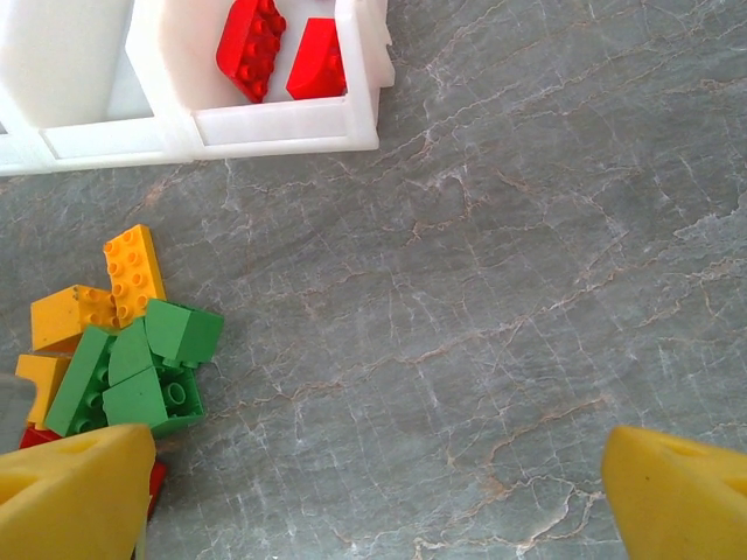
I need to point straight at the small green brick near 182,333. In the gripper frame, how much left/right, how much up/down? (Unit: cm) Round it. left: 11; down: 7
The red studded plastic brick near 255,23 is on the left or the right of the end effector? left
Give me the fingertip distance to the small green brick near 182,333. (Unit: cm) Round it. 19
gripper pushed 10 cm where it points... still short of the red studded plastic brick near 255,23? yes
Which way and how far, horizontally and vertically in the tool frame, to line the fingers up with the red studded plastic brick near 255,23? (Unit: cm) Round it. left: 8; up: 9
